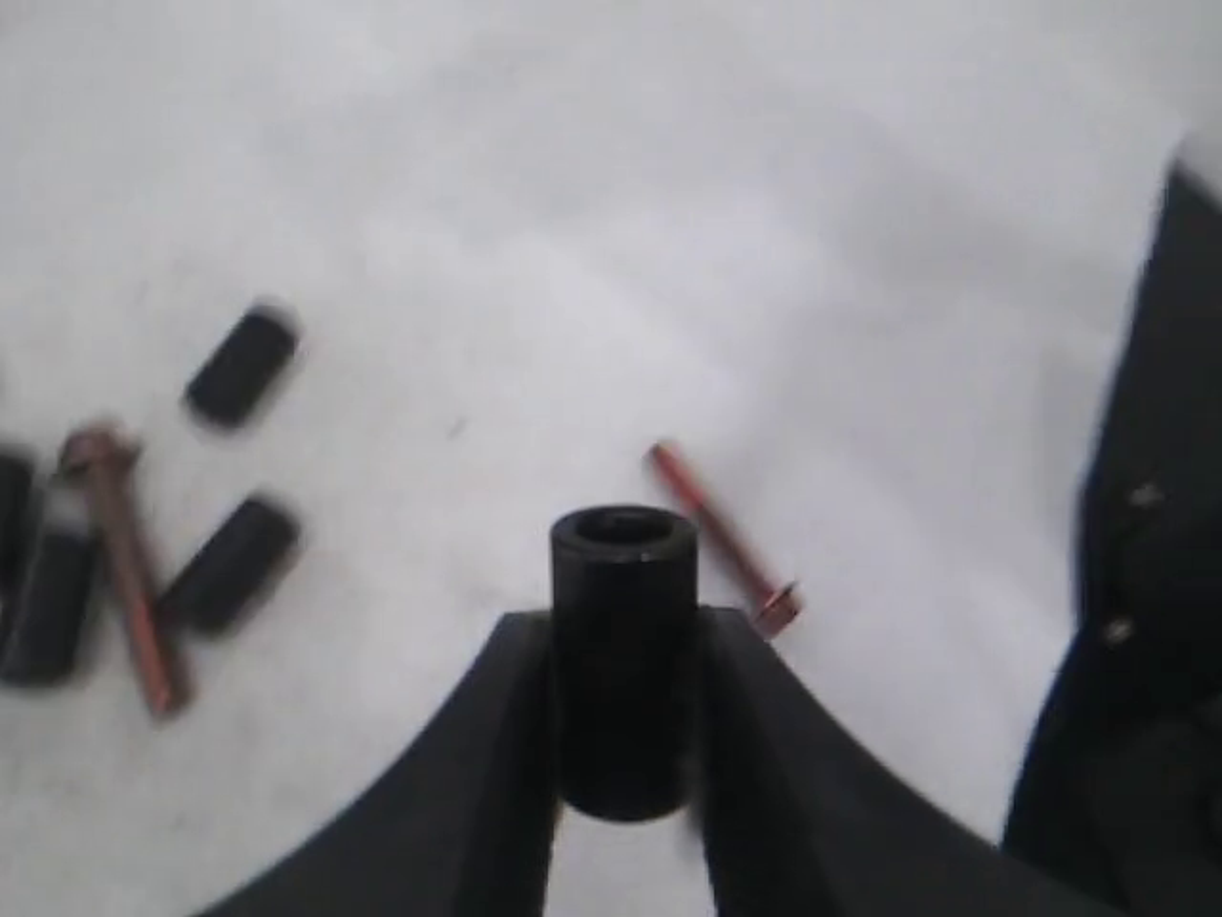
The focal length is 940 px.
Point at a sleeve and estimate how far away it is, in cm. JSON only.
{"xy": [623, 564], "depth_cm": 10.0}
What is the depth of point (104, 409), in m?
0.210
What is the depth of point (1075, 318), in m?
0.325
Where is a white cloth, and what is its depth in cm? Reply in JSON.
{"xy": [669, 191], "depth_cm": 28.0}
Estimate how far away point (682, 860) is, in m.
0.227
